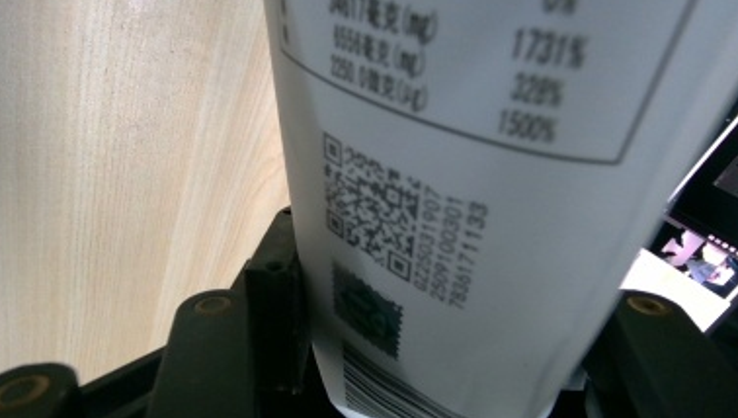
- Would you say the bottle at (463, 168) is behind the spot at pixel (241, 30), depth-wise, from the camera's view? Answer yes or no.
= No
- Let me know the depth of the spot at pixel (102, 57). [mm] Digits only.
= 163
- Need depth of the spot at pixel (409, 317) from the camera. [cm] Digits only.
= 6.8
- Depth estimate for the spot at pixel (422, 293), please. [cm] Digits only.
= 6.4
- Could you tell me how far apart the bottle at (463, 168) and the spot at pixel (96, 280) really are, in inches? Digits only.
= 9.2
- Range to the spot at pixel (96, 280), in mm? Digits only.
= 221
